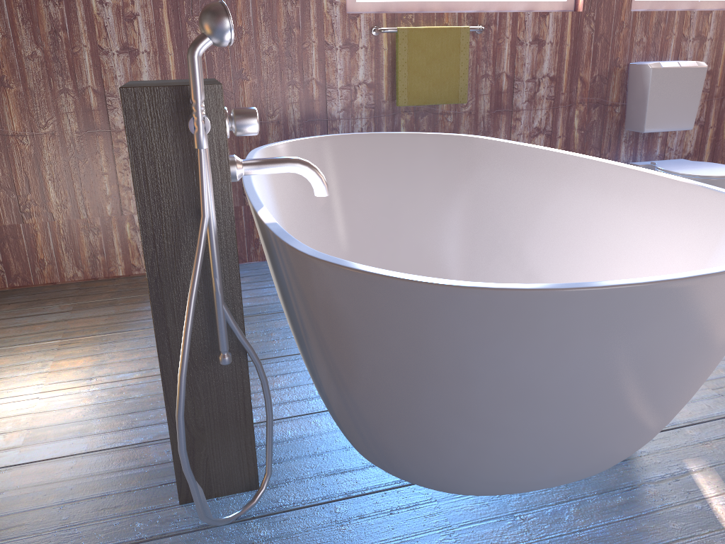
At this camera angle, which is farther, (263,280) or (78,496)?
(263,280)

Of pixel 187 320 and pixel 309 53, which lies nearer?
pixel 187 320

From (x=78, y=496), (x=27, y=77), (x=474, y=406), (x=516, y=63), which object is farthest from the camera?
(x=516, y=63)

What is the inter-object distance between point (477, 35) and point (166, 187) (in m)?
2.35

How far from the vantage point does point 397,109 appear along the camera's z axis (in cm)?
315

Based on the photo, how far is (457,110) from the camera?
3234 millimetres

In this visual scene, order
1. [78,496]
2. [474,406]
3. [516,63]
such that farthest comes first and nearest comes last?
1. [516,63]
2. [78,496]
3. [474,406]

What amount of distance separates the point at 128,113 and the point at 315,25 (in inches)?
76.4

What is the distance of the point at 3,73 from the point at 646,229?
2584 mm

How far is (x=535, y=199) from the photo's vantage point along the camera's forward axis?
2.31 m

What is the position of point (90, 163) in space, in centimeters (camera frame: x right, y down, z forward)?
(-123, -49, 285)

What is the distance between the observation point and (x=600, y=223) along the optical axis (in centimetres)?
201

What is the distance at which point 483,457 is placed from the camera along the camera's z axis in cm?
128

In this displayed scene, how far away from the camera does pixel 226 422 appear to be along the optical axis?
4.77 ft

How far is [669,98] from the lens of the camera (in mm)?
3345

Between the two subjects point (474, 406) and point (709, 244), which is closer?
point (474, 406)

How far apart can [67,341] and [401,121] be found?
6.05 ft

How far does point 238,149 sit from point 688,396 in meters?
2.28

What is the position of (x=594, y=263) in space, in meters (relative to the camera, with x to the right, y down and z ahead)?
(0.75, -0.03, 2.02)

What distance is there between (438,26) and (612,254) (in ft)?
5.43

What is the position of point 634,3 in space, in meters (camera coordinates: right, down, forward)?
(1.46, -1.44, 3.37)

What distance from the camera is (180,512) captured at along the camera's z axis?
1.47 metres

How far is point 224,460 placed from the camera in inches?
58.5
